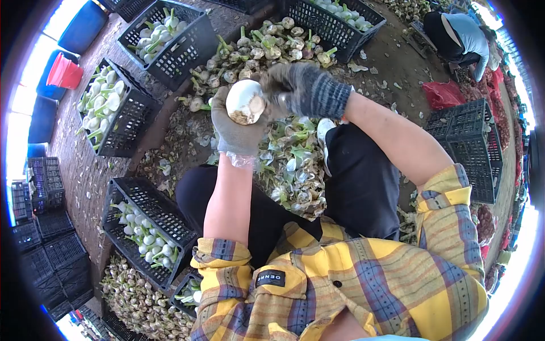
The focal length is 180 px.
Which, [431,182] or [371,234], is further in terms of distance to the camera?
[371,234]

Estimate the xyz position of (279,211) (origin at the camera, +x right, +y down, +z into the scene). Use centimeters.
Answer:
(1.3, 10.4, 42.2)

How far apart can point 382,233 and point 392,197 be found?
0.099 metres

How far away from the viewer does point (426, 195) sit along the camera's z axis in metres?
0.169

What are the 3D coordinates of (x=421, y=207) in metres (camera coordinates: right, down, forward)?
(0.214, 0.056, 0.182)

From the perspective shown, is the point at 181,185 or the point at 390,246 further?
the point at 181,185

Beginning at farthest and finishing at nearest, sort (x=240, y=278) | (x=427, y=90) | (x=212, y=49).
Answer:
(x=427, y=90), (x=212, y=49), (x=240, y=278)

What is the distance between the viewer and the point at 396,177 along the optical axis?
0.267 m

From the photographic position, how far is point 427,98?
28.56 inches

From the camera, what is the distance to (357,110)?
19.9cm

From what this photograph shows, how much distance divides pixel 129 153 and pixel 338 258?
88.9 centimetres

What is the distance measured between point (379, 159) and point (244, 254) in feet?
0.881

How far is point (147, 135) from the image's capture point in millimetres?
650

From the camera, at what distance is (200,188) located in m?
0.297

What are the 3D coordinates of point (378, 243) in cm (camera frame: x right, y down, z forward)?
(15.8, 11.3, 21.2)

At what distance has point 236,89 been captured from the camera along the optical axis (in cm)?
23.8

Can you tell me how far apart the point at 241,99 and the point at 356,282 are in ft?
0.986

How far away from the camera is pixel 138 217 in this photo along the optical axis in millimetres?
587

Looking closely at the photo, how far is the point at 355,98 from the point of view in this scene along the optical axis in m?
0.196

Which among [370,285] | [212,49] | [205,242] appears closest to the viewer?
[370,285]

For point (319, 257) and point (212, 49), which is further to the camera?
point (212, 49)

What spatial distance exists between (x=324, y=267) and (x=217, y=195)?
0.203m

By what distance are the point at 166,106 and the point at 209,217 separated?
25.12 inches
